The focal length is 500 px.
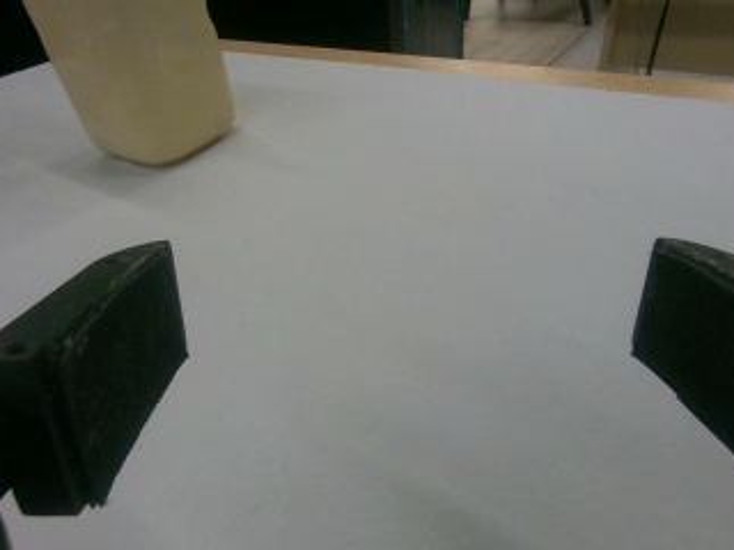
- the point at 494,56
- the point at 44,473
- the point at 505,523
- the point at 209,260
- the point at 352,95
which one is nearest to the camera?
the point at 44,473

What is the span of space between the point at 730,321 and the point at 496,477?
90 mm

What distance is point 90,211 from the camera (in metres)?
0.30

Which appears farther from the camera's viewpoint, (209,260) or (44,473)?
(209,260)

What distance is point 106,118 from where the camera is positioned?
0.31 metres

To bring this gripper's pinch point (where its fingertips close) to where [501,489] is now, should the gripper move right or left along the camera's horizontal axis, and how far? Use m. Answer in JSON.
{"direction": "right", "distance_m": 0.028}

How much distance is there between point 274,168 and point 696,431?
0.847ft

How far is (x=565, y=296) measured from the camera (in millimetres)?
200

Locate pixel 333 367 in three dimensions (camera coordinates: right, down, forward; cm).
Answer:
(-1.2, 3.4, 18.5)

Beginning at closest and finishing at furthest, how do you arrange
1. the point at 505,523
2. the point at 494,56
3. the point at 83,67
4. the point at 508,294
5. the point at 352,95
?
the point at 505,523 < the point at 508,294 < the point at 83,67 < the point at 352,95 < the point at 494,56

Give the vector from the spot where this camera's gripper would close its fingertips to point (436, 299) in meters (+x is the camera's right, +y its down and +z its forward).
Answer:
(0.019, 0.004, 0.095)

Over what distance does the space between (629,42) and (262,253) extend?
150.5 cm

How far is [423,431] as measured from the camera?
160mm

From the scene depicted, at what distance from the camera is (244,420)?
171 mm

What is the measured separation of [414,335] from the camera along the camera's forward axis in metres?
0.19

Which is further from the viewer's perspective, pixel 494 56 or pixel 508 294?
pixel 494 56

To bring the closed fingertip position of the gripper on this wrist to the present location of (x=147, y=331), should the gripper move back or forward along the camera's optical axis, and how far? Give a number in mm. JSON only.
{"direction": "back", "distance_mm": 27}

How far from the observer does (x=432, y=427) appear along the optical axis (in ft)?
0.53

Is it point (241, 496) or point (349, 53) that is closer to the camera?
point (241, 496)

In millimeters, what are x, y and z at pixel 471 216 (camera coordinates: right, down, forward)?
(53, -30, 253)

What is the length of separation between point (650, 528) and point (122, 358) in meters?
0.14

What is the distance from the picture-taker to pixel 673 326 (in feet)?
0.28

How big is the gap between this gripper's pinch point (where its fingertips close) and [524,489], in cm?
7.1

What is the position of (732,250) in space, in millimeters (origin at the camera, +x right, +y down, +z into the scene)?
(156, -10, 209)

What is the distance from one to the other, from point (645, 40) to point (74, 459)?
5.386ft

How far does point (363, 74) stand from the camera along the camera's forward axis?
0.44 meters

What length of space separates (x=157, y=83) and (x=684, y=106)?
339mm
